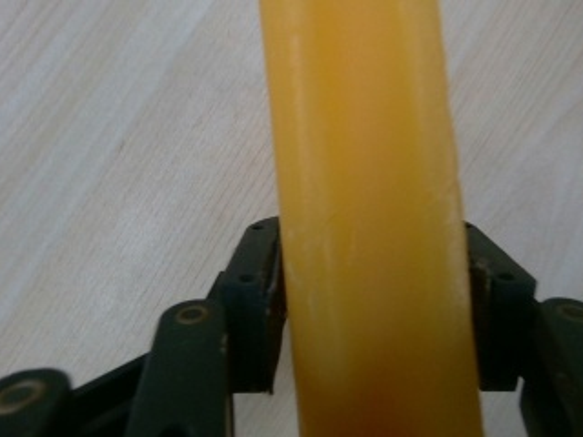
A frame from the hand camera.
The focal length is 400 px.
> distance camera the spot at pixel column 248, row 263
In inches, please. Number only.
3
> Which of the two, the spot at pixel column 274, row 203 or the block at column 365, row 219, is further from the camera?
spot at pixel column 274, row 203
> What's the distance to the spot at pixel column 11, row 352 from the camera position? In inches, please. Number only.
5
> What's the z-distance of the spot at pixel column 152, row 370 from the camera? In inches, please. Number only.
2
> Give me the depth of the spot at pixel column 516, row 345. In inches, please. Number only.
3
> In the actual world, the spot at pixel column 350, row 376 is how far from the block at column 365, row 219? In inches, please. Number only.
1
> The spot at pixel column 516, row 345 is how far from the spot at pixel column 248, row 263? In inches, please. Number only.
2
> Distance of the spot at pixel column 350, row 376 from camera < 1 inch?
No
